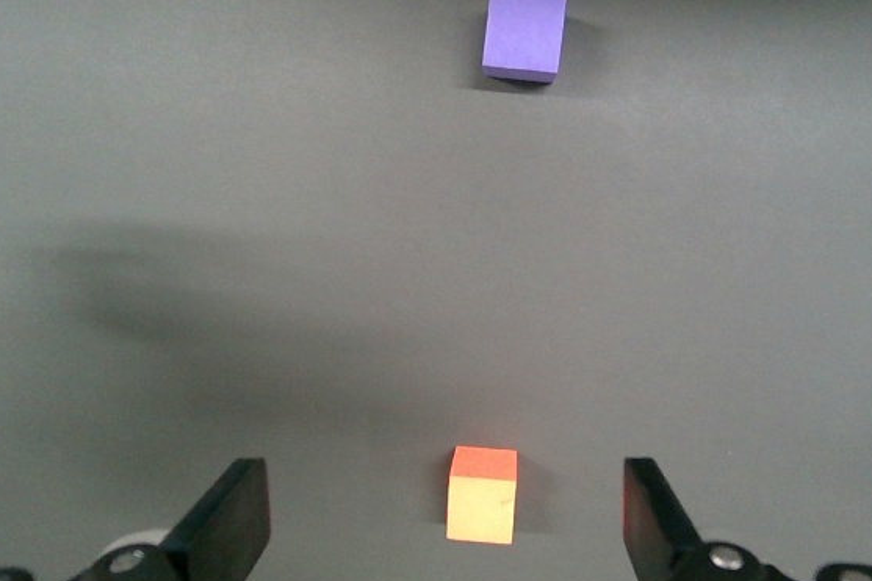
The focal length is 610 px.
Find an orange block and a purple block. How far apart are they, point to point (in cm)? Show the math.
Orange block: pixel (482, 494), depth ~ 54.1 cm
Purple block: pixel (525, 33), depth ~ 48.0 cm
Offset across the image ~ 39.0 cm
Depth offset = 54.1 - 48.0 = 6.1 cm
Straight-line distance = sqrt(offset across the image**2 + depth offset**2) = sqrt(39.0**2 + 6.1**2) = 39.5 cm
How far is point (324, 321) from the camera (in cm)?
58.9
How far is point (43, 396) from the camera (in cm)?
62.3
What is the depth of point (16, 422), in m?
0.629
